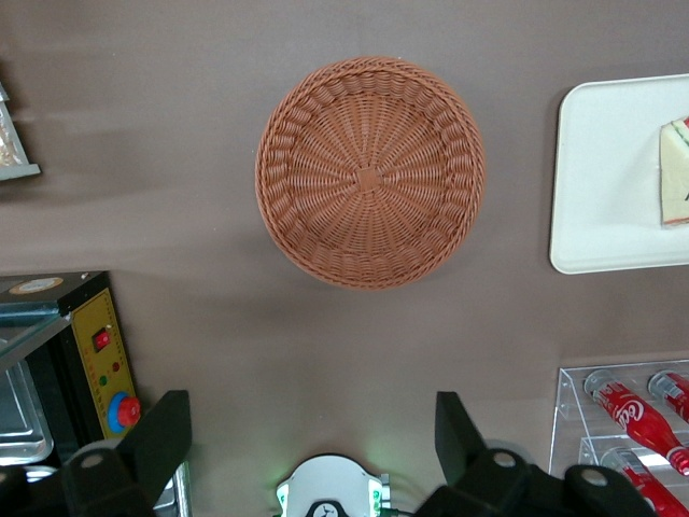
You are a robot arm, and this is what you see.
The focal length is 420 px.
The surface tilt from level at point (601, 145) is 0 deg.
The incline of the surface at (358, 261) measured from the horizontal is 48 deg.
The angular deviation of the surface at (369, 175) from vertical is 90 deg.
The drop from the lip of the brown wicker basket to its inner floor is 4.8 cm.
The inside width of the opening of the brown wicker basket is 27.5 cm.
